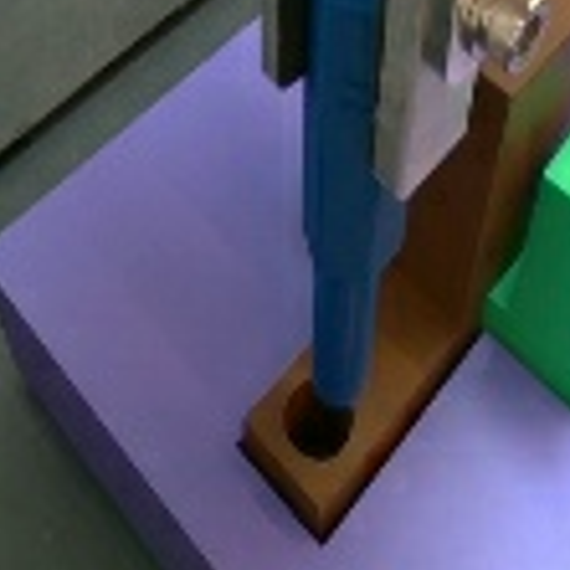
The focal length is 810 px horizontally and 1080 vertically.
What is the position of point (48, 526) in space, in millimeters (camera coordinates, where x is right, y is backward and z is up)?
(-80, -277, -61)

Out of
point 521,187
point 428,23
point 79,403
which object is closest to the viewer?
point 428,23

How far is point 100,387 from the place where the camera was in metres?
0.239

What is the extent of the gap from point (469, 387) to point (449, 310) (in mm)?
19

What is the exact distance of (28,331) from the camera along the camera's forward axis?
9.97 inches

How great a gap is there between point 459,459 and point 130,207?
124mm

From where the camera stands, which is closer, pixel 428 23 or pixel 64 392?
pixel 428 23

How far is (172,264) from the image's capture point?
261mm

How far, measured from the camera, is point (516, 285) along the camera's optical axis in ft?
0.757

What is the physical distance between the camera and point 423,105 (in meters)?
0.121

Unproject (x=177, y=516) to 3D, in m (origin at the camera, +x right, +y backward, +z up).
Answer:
(-0.029, -0.221, -0.047)

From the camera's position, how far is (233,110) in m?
0.293

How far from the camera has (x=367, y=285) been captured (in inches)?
6.97

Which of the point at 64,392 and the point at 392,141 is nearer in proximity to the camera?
the point at 392,141

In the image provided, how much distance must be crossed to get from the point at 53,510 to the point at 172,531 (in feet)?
0.222

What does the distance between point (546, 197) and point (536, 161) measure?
0.011 m

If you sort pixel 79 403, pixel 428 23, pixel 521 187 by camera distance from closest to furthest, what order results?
pixel 428 23 → pixel 521 187 → pixel 79 403

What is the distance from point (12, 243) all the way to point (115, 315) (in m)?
0.042

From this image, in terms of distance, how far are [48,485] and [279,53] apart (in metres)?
0.184

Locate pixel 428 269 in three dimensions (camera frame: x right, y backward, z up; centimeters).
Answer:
(4.2, -23.5, 0.4)

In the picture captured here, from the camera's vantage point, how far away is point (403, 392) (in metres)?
0.228

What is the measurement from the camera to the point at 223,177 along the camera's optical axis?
0.914ft
